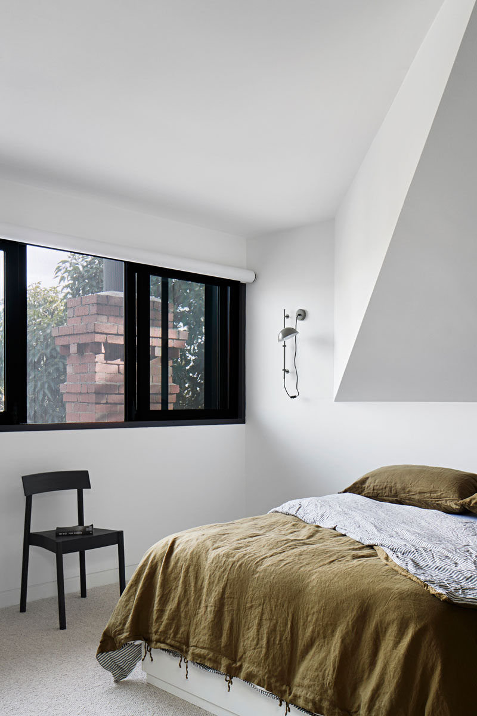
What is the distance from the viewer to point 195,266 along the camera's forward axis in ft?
14.0

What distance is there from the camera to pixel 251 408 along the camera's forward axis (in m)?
4.70

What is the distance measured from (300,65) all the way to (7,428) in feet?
7.91

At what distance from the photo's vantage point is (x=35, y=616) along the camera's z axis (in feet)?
10.6

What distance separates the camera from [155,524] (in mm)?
4086

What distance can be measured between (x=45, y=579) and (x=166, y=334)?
5.69 ft

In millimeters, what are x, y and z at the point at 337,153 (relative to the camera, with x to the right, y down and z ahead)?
(513, -1064, 3172)

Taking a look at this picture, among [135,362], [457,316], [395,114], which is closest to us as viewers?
[395,114]

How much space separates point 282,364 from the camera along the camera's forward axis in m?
4.50

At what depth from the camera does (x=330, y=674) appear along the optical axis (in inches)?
71.9

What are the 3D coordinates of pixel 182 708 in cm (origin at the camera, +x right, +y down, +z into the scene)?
(-21, 131, 229)

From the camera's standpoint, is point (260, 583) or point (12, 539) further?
point (12, 539)

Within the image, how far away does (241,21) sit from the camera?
2074 mm

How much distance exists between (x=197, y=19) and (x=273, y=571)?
190cm

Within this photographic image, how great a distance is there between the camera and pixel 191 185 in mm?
3615

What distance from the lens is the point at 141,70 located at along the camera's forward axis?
237cm

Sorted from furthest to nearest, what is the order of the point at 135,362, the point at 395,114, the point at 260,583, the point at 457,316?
the point at 135,362, the point at 457,316, the point at 395,114, the point at 260,583

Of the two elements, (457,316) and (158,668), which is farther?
(457,316)

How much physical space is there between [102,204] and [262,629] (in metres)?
2.81

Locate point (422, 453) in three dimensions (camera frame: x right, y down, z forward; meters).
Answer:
(1.11, 0.58, 3.68)

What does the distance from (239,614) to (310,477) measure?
2208 millimetres

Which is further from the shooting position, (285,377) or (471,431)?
(285,377)

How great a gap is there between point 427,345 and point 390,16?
1.82 meters
